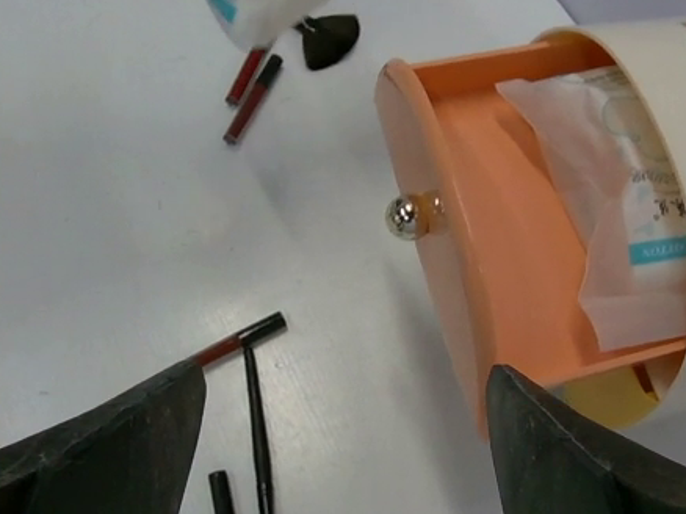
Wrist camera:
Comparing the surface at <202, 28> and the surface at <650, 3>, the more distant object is the surface at <202, 28>.
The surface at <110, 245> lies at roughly 51.5 cm from the camera.
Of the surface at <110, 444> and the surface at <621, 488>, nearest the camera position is the surface at <621, 488>.
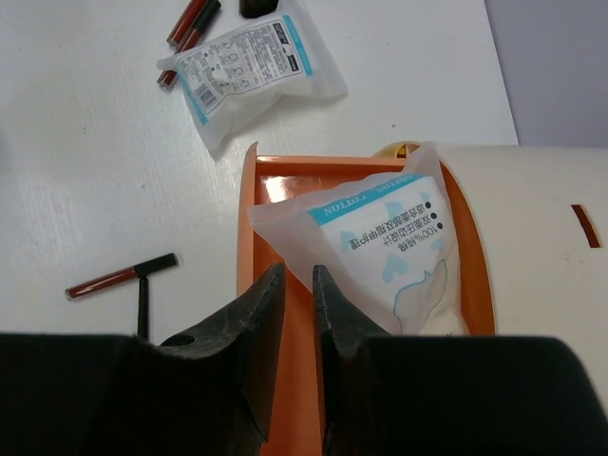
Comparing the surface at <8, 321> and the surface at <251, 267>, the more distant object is the surface at <8, 321>.
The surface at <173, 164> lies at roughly 37.3 cm from the camera.
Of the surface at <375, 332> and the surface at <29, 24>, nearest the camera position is the surface at <375, 332>.
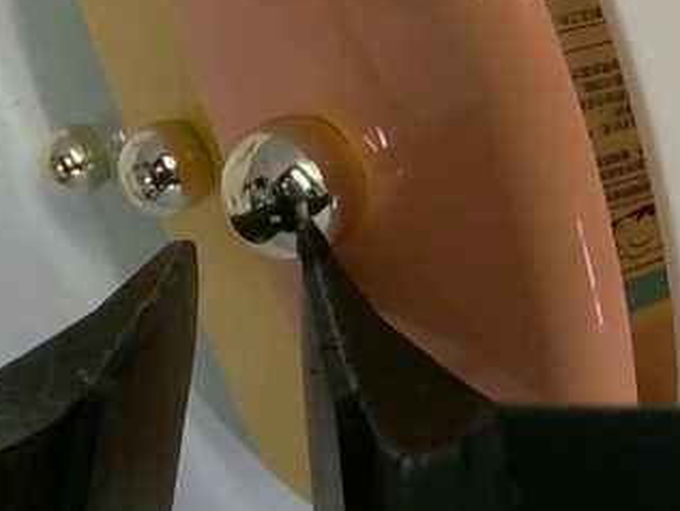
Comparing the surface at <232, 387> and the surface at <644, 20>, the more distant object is the surface at <232, 387>.
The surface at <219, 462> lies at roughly 36.6 cm from the camera.
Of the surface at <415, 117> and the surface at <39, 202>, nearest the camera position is the surface at <415, 117>.
